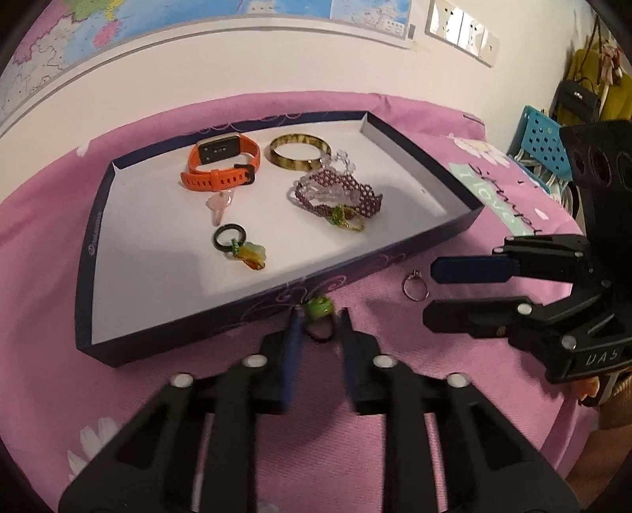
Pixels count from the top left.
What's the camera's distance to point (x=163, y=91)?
19.4 cm.
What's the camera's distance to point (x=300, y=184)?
18.0 cm.
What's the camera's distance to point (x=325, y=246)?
16.0 cm.
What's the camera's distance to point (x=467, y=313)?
9.3 cm.
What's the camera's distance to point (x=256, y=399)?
6.2 cm.
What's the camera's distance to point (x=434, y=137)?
32.9 cm.
